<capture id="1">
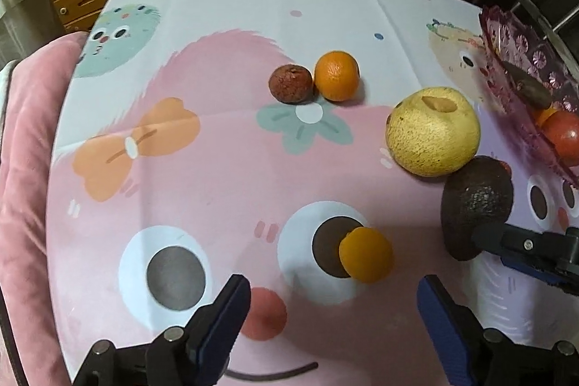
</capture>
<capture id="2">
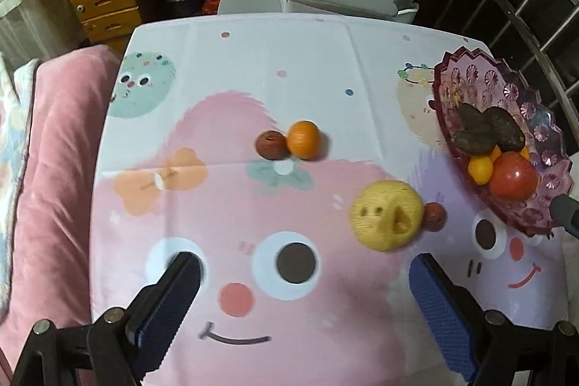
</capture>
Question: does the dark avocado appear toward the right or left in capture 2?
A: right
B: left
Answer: A

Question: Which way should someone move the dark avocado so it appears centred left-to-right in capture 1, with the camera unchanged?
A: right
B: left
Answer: B

